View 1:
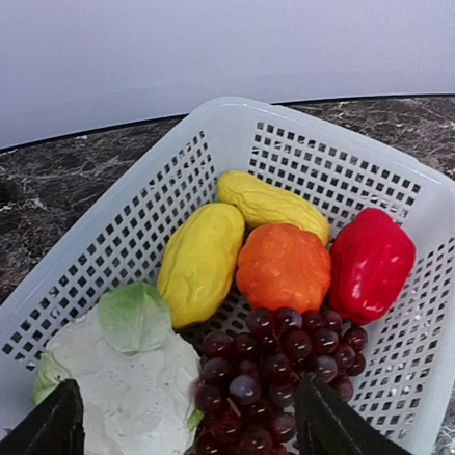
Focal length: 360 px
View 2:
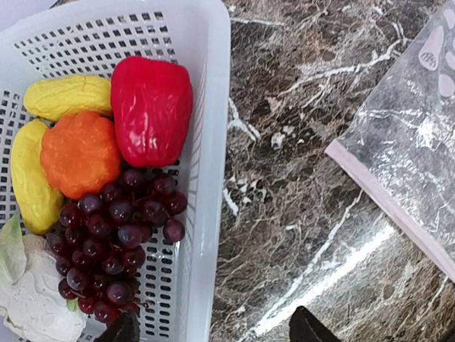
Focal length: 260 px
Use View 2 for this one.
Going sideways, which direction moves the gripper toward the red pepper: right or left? left
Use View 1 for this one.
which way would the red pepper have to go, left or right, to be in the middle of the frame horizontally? left
